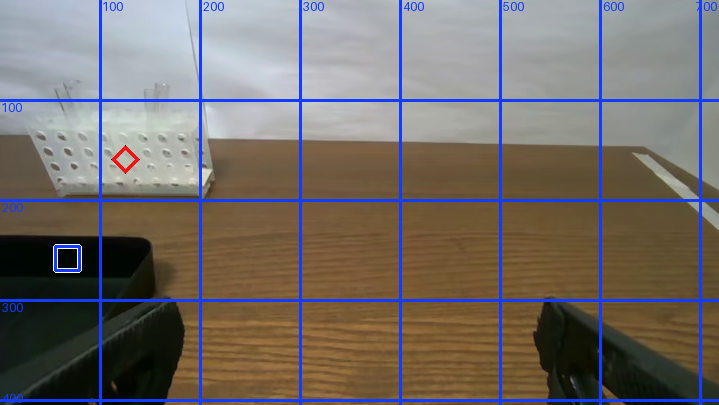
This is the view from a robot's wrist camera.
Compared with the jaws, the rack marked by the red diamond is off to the left.
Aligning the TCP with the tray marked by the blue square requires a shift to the left.
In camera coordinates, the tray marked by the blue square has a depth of three hundred nineteen millimetres.
